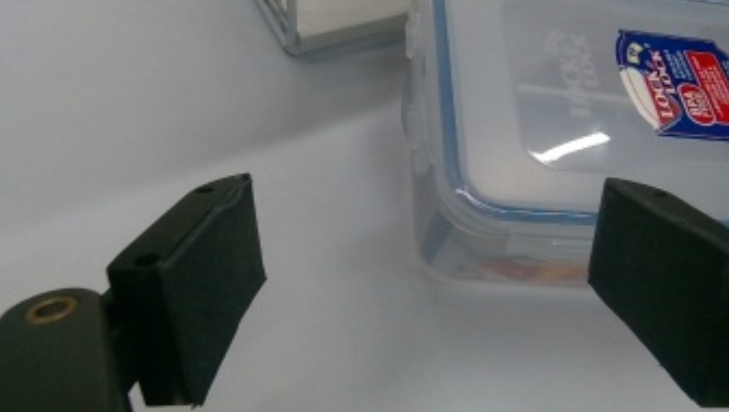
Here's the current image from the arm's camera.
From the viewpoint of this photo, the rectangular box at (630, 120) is 15.5 cm away.
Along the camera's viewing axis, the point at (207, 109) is 22.3 cm out.
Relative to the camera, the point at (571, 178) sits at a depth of 14.4 cm.
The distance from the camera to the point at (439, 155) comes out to 14.8 cm.
